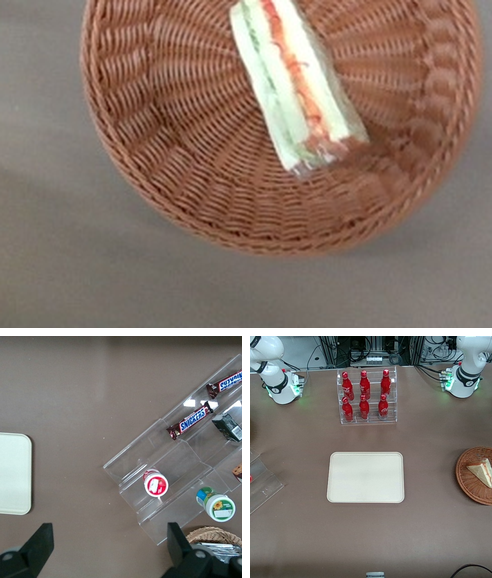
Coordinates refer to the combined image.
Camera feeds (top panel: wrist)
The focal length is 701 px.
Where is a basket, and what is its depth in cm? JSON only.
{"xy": [164, 67], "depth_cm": 55.6}
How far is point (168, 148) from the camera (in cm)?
56.7
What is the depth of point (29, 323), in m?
0.635
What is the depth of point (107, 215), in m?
0.604
